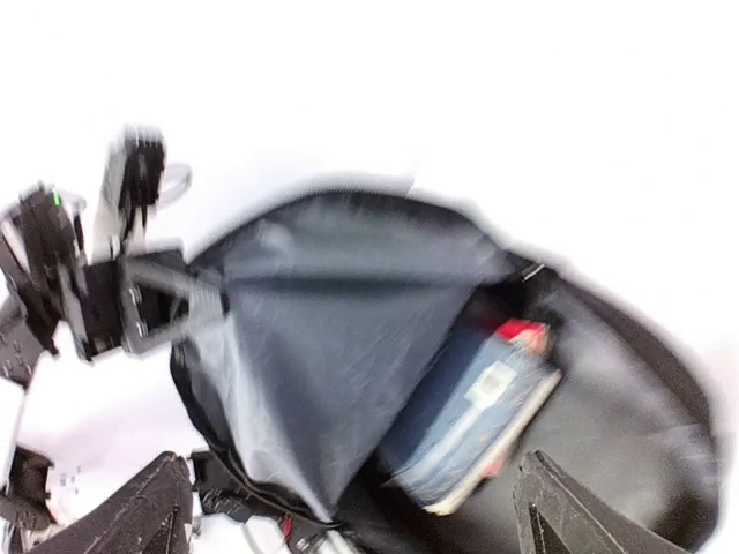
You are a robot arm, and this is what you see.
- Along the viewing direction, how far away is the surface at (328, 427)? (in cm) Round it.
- Roughly 25 cm.
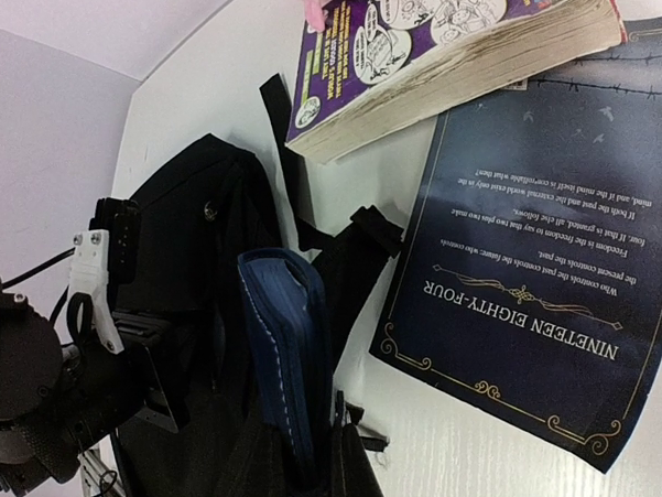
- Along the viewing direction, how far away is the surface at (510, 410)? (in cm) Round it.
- Roughly 15 cm.
